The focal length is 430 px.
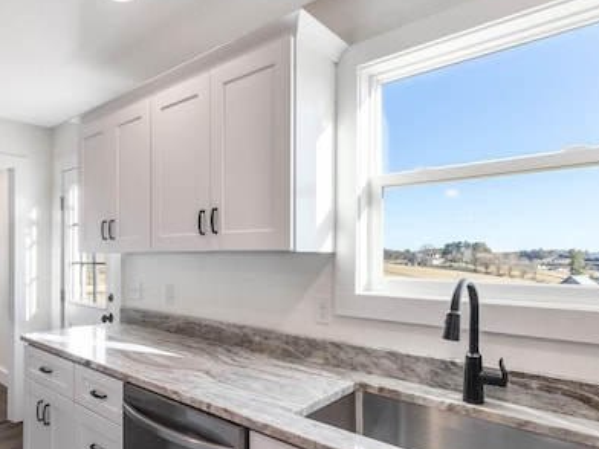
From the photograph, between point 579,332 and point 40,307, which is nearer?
point 579,332

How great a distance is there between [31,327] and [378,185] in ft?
10.2

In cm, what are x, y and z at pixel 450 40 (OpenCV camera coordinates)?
(52, -65, 167)

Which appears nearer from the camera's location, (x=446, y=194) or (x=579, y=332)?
(x=579, y=332)

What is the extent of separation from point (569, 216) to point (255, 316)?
1295mm

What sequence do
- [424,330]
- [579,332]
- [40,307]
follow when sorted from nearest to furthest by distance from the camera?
[579,332] < [424,330] < [40,307]

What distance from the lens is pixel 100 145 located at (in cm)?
234

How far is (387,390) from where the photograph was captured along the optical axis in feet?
4.87

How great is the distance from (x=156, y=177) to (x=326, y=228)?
2.87ft

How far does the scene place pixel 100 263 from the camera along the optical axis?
3.16 m

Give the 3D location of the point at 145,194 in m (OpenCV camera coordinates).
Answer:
(-0.78, -0.15, 2.07)

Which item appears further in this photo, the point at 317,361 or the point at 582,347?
the point at 317,361

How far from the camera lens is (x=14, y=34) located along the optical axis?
2035mm

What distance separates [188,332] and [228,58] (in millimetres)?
1413

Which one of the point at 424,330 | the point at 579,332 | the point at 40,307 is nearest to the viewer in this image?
the point at 579,332

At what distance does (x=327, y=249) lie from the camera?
1.76 metres

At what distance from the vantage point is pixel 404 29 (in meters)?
1.73

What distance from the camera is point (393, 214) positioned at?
5.96 feet

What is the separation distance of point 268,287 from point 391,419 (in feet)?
2.66

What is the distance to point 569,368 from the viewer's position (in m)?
1.38

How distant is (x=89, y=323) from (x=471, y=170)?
2885mm

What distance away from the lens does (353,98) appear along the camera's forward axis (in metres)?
1.82

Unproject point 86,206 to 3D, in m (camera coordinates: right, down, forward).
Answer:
(-1.29, -0.11, 2.44)
